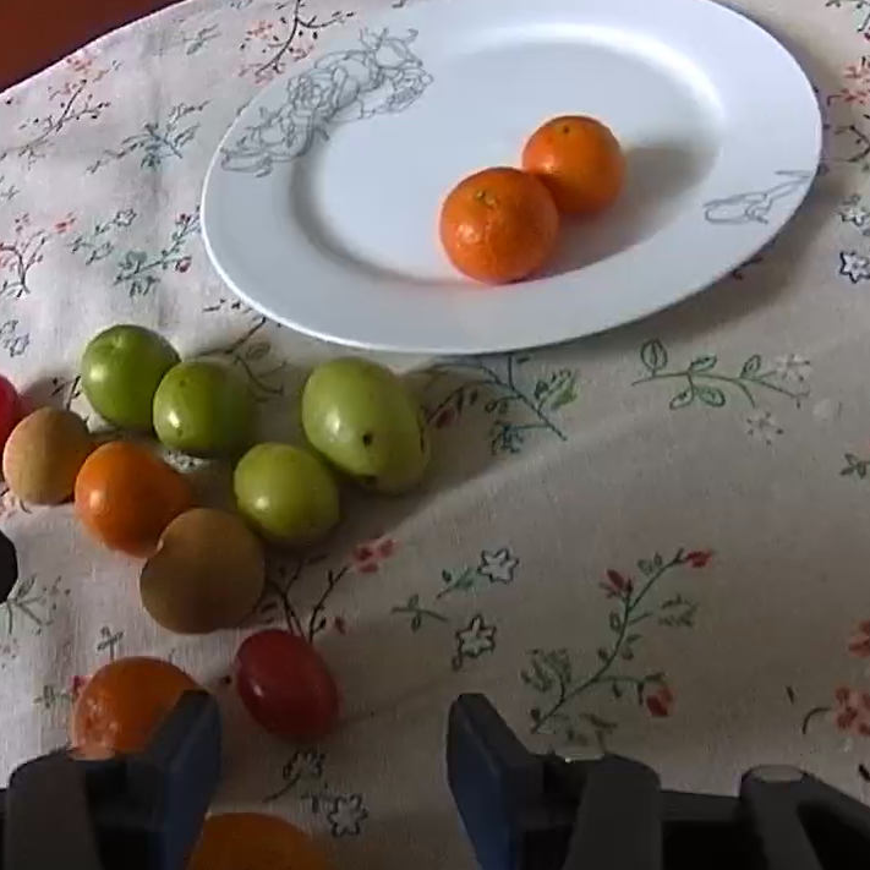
the small round orange citrus fruit near <499, 215> broader than 3 inches

No

Which object lies further away from the lens, the small round orange citrus fruit near <499, 215> or the round white ceramic plate?

The round white ceramic plate

How much distance lies between the small round orange citrus fruit near <499, 215> and the round white ceramic plate near <329, 182>, point to point? Don't use digits.

Four inches

